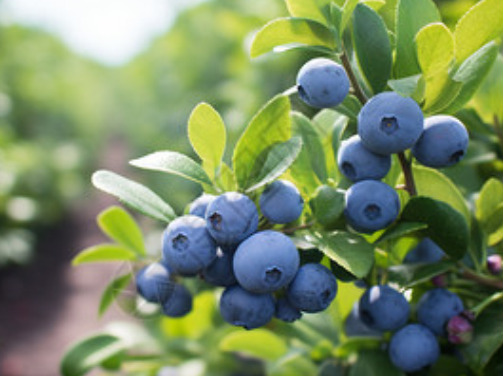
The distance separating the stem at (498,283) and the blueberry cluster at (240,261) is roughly 0.074 m.
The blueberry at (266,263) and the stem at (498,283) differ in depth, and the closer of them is the blueberry.
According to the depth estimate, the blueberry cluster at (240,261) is 0.173 m from the camera.
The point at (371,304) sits 0.200 m from the camera.
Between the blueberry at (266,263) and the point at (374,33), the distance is 0.062 m.
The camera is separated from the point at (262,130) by 0.191 m.
